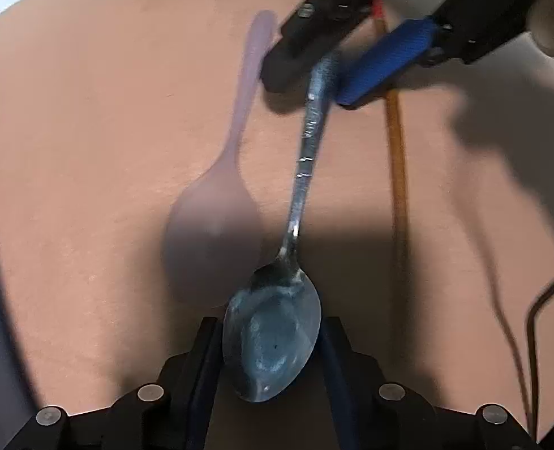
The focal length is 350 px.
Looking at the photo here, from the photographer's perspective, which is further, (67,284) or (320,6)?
(67,284)

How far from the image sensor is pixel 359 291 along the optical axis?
129mm

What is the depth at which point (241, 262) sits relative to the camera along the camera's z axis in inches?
5.09

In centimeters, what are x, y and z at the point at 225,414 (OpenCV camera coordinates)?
(-1.9, 7.0, 11.4)

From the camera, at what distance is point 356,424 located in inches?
2.71

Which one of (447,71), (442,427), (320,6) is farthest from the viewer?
(447,71)

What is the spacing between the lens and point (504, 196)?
146 millimetres

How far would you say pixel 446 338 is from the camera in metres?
0.12

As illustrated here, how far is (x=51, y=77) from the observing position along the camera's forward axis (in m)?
0.15

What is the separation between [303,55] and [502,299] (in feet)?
0.44

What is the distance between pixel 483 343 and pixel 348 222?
3.18 inches

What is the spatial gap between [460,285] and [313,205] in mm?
72

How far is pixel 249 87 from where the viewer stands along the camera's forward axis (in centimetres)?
15.1

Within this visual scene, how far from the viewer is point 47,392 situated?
110 millimetres

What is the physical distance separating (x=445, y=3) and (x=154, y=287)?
0.532 ft

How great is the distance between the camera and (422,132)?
0.496 ft

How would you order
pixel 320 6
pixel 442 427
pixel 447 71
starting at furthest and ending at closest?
pixel 447 71 > pixel 320 6 > pixel 442 427

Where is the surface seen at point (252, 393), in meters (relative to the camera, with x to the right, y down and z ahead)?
(-0.008, 0.054, 0.103)

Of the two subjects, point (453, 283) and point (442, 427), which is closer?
point (442, 427)

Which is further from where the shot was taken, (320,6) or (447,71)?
(447,71)

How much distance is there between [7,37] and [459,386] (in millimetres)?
336

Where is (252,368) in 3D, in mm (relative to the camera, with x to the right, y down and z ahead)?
(-8, 45, 103)

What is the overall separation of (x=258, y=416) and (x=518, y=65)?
0.844ft
